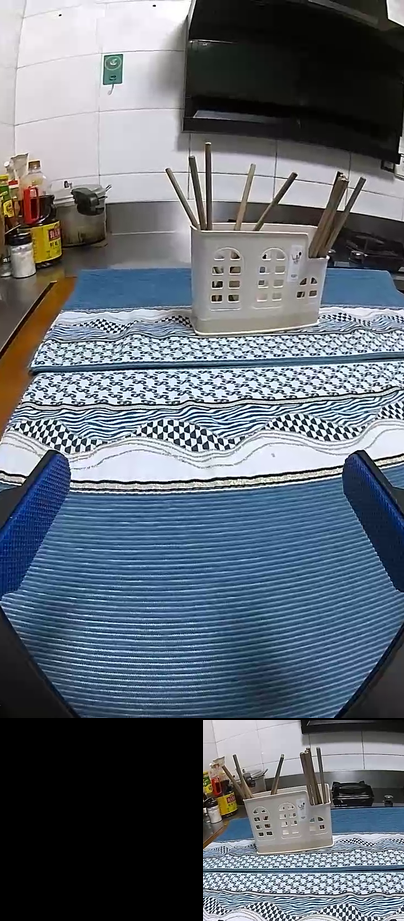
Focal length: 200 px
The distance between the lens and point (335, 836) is 20.3 in.
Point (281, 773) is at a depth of 50.8 in.
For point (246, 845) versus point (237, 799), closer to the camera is point (246, 845).
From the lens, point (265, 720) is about 46.2 in away.
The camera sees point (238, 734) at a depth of 48.2 in.
